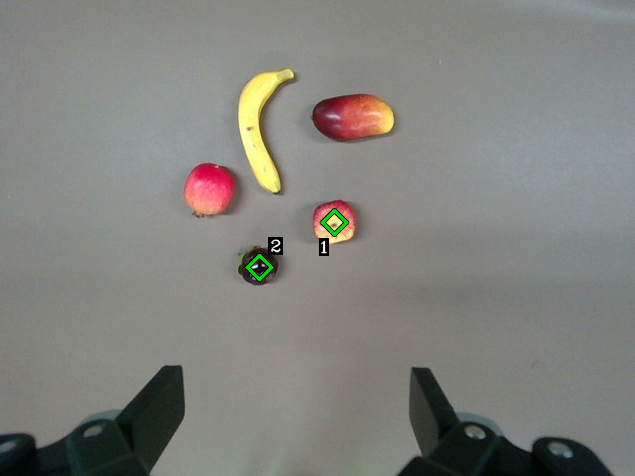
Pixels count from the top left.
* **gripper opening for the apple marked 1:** 2.5 inches
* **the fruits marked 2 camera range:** 24.0 inches
